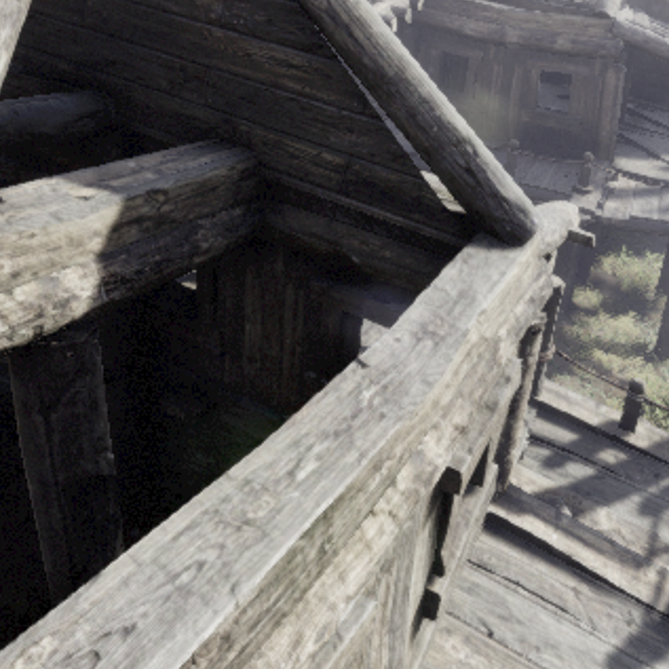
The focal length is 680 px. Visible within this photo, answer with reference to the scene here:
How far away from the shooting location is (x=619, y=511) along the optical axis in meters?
7.37

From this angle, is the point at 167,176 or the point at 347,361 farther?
the point at 347,361

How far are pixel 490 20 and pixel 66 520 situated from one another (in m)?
12.6

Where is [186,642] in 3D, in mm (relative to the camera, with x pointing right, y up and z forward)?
(-388, -831, 2192)

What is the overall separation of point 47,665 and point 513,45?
47.2ft

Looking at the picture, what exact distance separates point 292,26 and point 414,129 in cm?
135

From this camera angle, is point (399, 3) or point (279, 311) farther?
point (399, 3)

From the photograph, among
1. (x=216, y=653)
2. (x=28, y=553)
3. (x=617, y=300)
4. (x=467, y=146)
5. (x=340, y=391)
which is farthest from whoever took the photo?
(x=617, y=300)

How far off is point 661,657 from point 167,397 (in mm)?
5323

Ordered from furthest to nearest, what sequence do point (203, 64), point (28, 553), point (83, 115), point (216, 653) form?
point (28, 553) > point (83, 115) > point (203, 64) > point (216, 653)

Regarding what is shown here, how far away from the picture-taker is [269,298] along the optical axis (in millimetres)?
6706

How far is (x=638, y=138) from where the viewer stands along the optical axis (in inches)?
624

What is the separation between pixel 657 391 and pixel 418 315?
8703mm

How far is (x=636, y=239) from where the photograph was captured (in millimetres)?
17474

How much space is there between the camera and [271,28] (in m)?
5.22

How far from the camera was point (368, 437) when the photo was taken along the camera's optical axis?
307cm

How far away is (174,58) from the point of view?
5.84 metres

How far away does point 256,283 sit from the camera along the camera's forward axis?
6698 millimetres

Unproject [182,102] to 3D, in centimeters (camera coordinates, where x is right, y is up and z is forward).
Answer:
(-133, 208, 599)

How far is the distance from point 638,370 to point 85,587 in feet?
36.8

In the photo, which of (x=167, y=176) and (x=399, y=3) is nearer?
(x=167, y=176)

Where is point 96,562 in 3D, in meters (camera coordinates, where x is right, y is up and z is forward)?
(-1.76, -1.66, 5.98)

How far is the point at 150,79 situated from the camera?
607 centimetres
